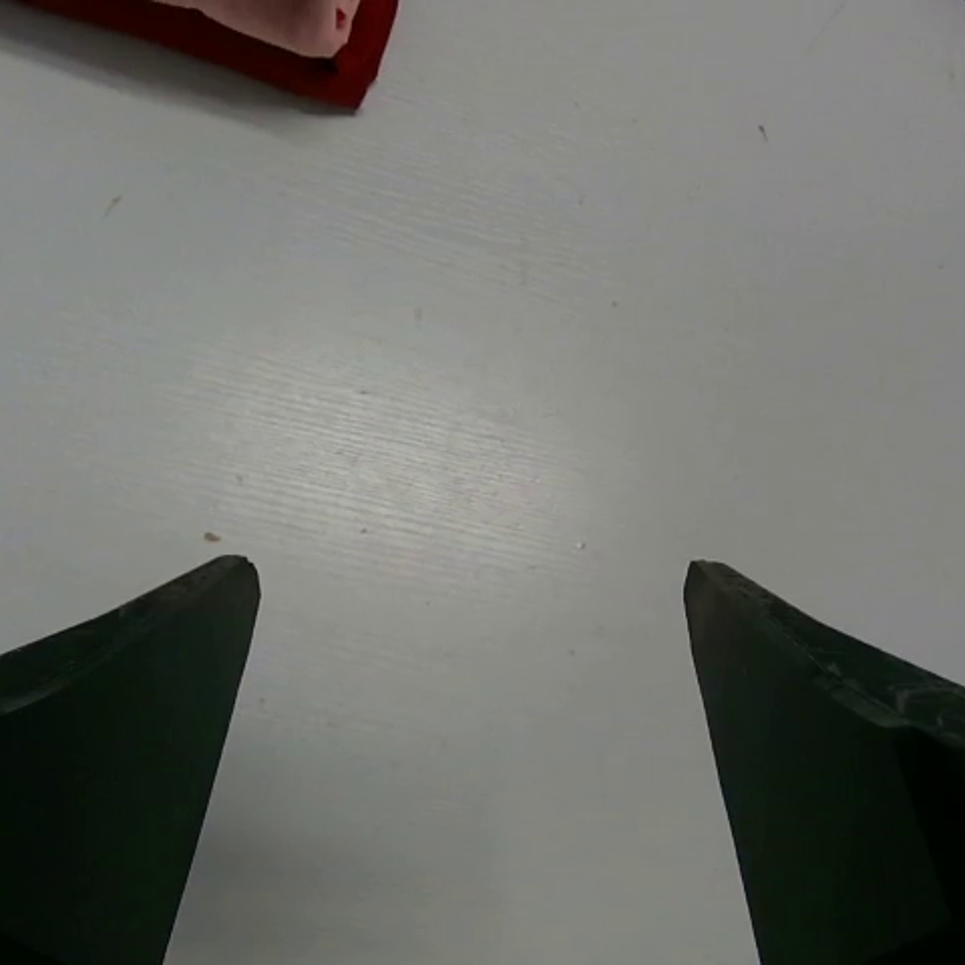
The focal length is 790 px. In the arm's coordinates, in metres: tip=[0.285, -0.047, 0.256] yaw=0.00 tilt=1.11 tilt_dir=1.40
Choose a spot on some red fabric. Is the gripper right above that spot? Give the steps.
Red fabric: at (338, 81)
Going straight down, the gripper lands at: (324, 621)
Offset right in the picture ≈ -0.008 m
Offset up in the picture ≈ 0.269 m
Picture right, in the arm's axes = (cos(yaw), sin(yaw)) = (cos(0.00), sin(0.00)) = (1.000, 0.000)
Picture up, in the arm's axes = (-sin(yaw), cos(yaw)) = (0.000, 1.000)
Move = offset right * picture right + offset up * picture up = -0.008 * (1.000, 0.000) + 0.269 * (0.000, 1.000) = (-0.008, 0.269) m
Target = tip + move = (0.285, -0.047) + (-0.008, 0.269) = (0.277, 0.222) m
Distance to move = sqrt((-0.008)^2 + 0.269^2) = 0.269 m
Lined up (within 0.02 m)? 0.269 >= 0.02, so no
